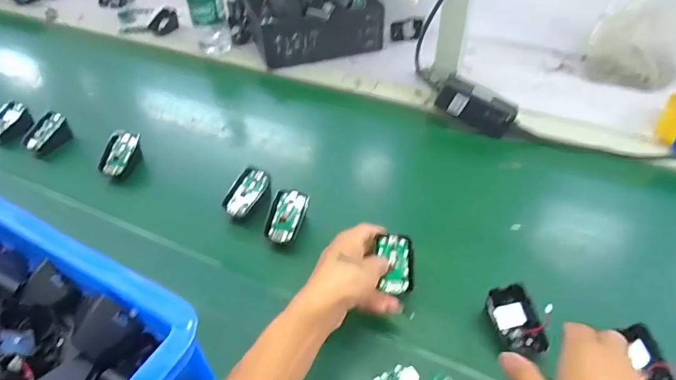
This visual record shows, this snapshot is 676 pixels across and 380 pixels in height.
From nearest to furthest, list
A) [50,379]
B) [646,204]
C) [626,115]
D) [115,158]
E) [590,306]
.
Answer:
[50,379], [115,158], [626,115], [646,204], [590,306]

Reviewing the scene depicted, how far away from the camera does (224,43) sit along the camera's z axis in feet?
2.933

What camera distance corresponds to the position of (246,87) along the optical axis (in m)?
0.987

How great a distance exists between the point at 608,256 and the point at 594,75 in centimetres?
36.9

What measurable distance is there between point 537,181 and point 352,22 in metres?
0.523

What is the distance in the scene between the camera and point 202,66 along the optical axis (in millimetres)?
927

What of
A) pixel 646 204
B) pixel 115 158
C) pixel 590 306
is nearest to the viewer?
pixel 115 158

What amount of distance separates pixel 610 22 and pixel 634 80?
0.111 meters

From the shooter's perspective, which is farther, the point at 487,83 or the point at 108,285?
the point at 487,83

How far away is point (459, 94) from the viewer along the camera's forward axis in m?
0.657

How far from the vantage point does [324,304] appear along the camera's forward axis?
364 mm

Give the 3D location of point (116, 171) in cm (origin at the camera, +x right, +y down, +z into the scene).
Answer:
(-31.8, -2.7, 62.3)

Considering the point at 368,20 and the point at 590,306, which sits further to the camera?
the point at 590,306

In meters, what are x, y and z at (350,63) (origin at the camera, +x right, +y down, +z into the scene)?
(0.023, -0.247, 0.850)

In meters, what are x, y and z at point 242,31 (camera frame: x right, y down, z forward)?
(-0.207, -0.343, 0.940)

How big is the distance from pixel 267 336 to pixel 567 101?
0.693m

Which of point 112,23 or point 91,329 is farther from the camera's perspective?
point 112,23

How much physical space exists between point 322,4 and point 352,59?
130 millimetres

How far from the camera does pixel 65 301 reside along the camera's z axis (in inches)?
14.70

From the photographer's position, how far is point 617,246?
889 millimetres

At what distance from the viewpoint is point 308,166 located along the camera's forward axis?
1373 millimetres

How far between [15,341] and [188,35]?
75.3 centimetres

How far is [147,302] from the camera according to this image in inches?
13.79
